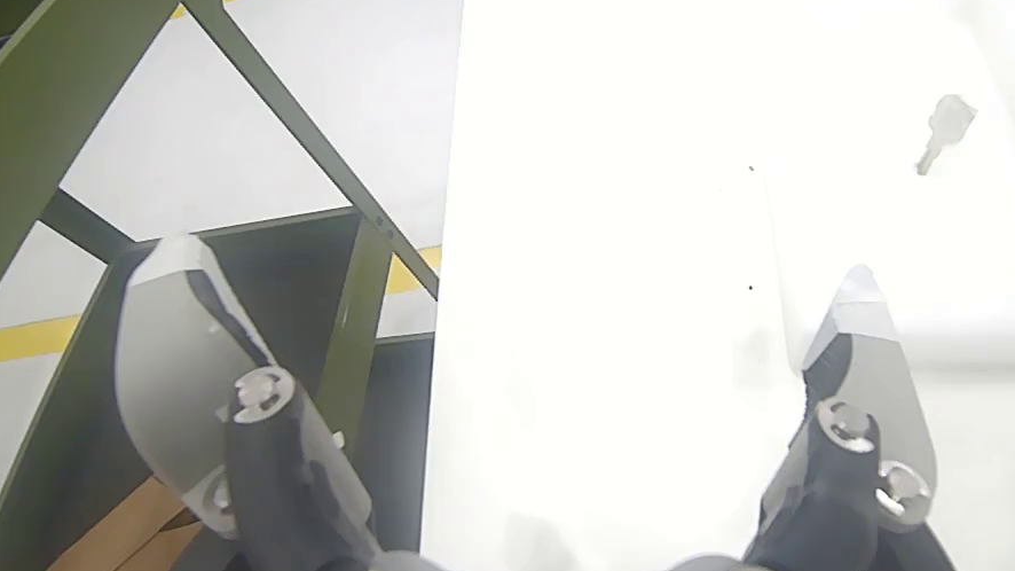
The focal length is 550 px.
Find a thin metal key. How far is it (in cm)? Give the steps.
Position in the image: (953, 111)
Opposite edges: (918, 173), (963, 98)
Size in the image = sqrt((963 - 918)^2 + (173 - 98)^2) = 87 px
Physical size: about 4.5 cm
Distance = focal length * physical size / size in the image = 550 * 4.5 / 87 = 28.4 cm
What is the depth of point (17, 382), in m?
1.385
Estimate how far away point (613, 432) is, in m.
0.279
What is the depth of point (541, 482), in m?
0.274
